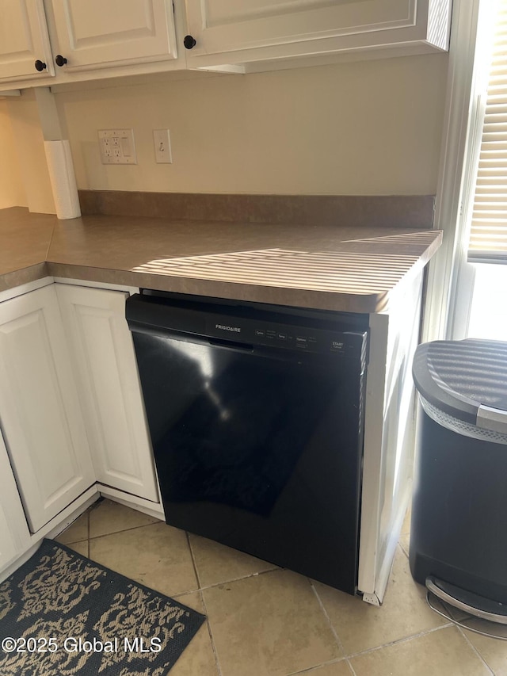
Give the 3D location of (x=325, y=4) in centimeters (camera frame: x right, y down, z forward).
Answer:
(17, -76, 116)

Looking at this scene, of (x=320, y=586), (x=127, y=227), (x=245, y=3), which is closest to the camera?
(x=245, y=3)

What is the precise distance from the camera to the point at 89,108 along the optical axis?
1.98 metres

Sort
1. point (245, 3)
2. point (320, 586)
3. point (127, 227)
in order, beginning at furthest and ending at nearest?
point (127, 227), point (320, 586), point (245, 3)

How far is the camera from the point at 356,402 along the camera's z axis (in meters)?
1.12

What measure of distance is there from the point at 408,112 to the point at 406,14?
375 mm

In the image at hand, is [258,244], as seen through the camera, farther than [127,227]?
No

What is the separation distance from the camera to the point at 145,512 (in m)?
1.77

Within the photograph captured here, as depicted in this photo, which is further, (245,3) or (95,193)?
(95,193)

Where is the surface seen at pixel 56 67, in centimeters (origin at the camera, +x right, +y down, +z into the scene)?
(-63, -86, 162)

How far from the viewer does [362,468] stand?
121 centimetres

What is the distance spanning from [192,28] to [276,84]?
0.35 metres

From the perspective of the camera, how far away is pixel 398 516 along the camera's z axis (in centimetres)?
165

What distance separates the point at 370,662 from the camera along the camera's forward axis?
4.19 ft

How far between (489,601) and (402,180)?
1.20 metres

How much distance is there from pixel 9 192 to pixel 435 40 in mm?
1923

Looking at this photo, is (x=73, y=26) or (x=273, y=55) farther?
(x=73, y=26)

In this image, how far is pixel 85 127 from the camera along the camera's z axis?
2.02 meters

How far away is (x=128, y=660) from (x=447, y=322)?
1350 millimetres

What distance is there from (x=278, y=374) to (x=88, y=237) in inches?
36.2

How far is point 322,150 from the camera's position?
1.60 meters

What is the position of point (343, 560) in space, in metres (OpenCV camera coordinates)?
(0.23, 0.58, 1.32)

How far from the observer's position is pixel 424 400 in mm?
1262
